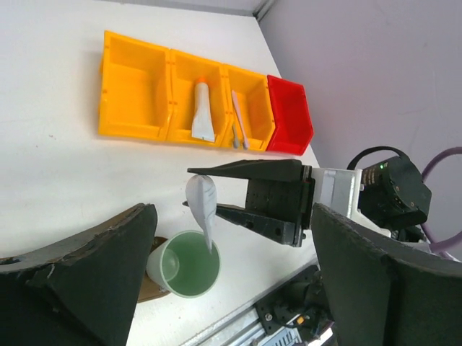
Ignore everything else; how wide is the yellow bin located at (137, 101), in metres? 0.119 m
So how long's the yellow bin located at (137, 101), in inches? 7.1 in
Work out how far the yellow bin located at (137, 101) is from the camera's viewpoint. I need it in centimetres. 56.9 cm
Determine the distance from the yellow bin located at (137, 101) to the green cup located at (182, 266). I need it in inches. 13.2 in
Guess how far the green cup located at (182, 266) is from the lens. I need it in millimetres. 481 mm
